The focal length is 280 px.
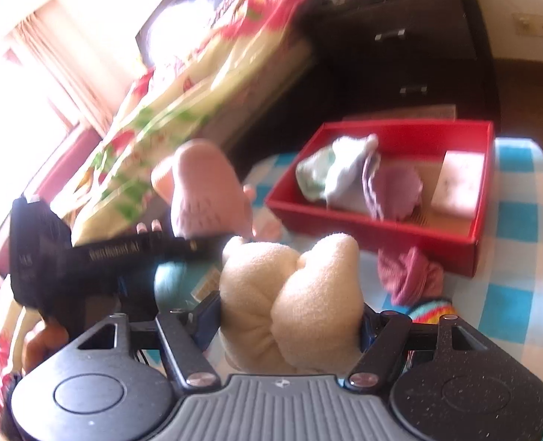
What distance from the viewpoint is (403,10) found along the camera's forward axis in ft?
1.619

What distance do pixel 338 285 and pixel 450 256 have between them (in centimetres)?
18.9

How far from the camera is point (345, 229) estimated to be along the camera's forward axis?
0.310 meters

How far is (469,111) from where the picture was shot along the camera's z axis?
23.99 inches

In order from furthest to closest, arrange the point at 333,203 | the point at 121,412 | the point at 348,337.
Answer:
the point at 333,203, the point at 348,337, the point at 121,412

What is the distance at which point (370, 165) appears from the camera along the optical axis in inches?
12.56

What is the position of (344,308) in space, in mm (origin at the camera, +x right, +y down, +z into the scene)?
(27, 32, 95)

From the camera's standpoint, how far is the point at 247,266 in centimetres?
11.4

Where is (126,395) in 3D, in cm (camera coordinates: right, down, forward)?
(-3.2, 3.7, 4.5)

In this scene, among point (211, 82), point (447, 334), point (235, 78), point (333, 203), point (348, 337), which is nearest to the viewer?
point (447, 334)

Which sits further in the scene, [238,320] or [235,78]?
[235,78]

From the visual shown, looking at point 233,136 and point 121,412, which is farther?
point 233,136

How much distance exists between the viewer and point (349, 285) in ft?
0.329

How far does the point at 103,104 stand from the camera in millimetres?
2273

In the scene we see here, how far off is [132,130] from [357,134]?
63.8 centimetres

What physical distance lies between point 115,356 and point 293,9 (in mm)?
910

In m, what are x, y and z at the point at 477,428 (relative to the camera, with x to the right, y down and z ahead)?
(0.040, 0.040, 0.030)

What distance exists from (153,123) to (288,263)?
59.0cm

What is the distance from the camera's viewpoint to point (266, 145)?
2.264 ft

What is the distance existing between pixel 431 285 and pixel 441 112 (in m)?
0.387

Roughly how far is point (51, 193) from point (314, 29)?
2.602 meters

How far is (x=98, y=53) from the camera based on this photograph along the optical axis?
2.081 meters

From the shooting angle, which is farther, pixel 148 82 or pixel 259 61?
pixel 148 82
